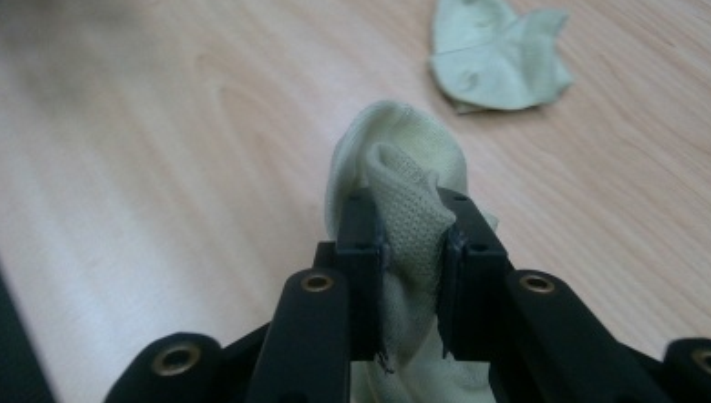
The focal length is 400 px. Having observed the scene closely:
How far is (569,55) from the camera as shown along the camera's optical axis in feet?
0.87

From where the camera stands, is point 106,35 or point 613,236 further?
point 106,35

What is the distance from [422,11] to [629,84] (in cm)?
14.7

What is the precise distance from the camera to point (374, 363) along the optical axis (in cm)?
8.6

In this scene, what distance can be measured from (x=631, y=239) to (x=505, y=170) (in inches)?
2.94

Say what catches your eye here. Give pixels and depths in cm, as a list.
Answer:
- pale green sock [407,181]: 9.6 cm

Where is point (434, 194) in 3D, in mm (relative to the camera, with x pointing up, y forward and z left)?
(2, 95, -19)

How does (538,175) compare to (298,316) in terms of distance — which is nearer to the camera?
(298,316)

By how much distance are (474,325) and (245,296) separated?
0.12 m

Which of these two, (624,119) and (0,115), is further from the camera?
(624,119)

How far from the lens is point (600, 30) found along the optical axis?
280 mm

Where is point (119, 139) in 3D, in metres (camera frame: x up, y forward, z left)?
(0.032, 0.204, 0.120)

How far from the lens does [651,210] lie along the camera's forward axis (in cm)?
21.6

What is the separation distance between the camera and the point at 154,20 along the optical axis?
9.54 inches

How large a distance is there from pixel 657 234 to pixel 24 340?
302 mm

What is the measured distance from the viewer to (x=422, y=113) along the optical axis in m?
0.11

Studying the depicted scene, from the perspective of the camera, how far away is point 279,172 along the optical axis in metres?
0.20

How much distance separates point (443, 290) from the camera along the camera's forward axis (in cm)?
8.4
